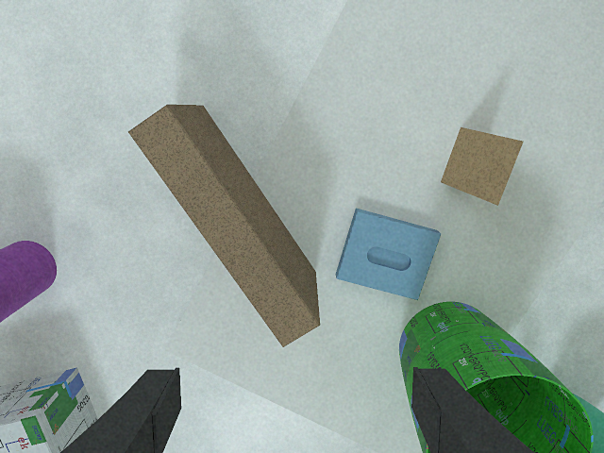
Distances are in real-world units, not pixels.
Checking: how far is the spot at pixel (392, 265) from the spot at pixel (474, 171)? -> 0.090m.
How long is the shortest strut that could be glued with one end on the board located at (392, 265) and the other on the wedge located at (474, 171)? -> 0.034m.
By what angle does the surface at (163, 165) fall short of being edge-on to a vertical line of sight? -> 90 deg.
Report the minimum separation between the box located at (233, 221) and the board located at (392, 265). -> 0.015m.
